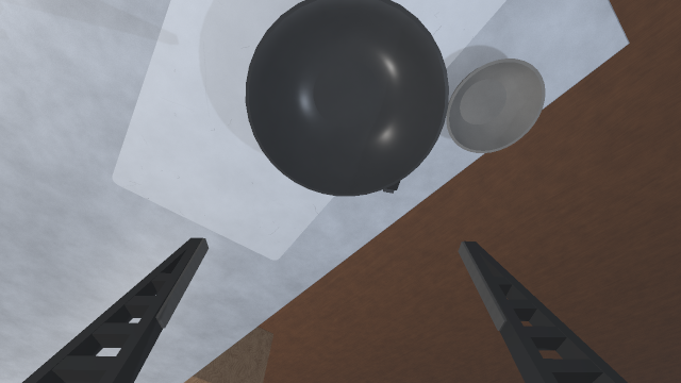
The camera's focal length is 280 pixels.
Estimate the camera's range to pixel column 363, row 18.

roughly 24.1 centimeters

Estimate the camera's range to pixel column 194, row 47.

roughly 28.4 centimeters

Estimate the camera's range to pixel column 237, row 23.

roughly 27.2 centimeters

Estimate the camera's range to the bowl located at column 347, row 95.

roughly 30.4 centimeters

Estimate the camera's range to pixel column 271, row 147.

roughly 28.0 centimeters

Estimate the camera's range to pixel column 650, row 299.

roughly 161.9 centimeters

